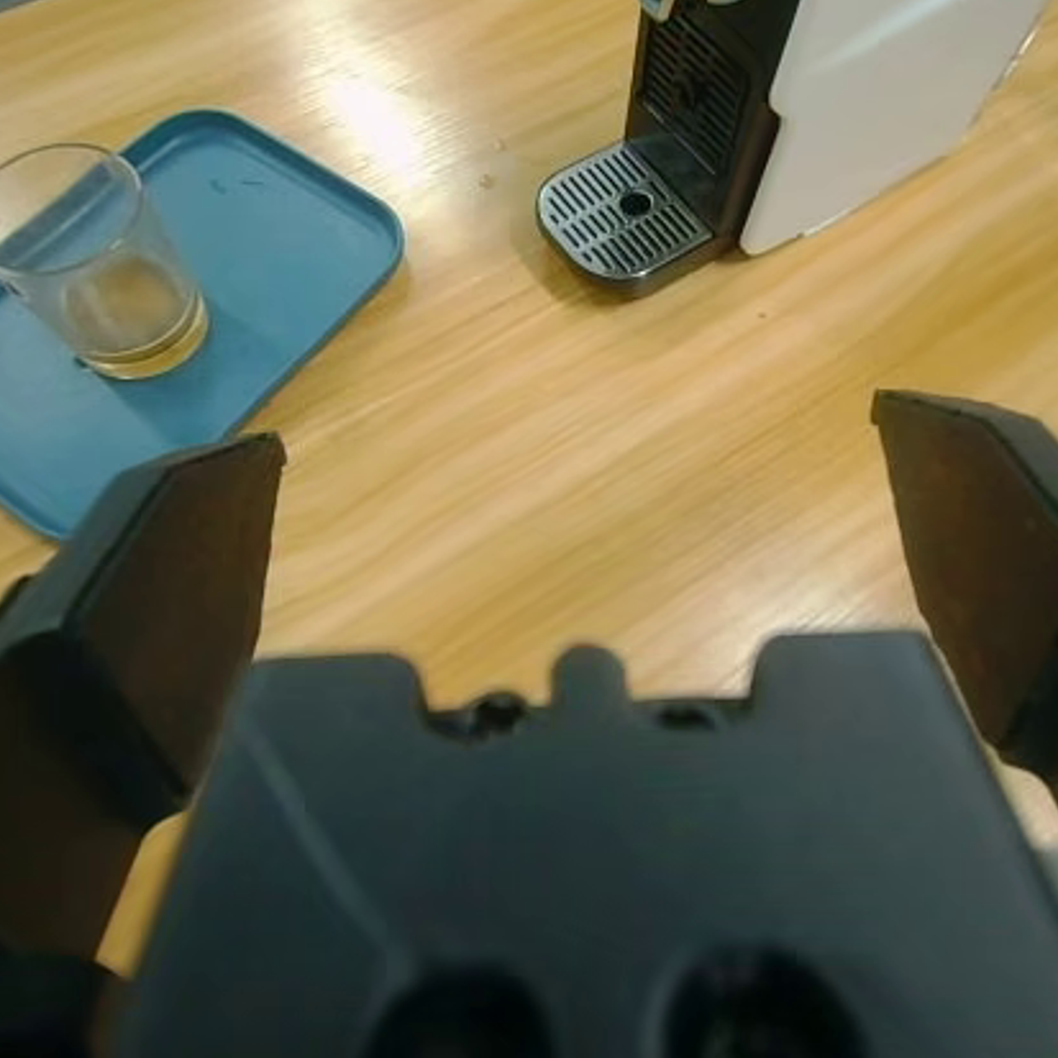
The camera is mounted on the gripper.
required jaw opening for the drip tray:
8.9 cm.
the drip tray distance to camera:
41.2 cm.
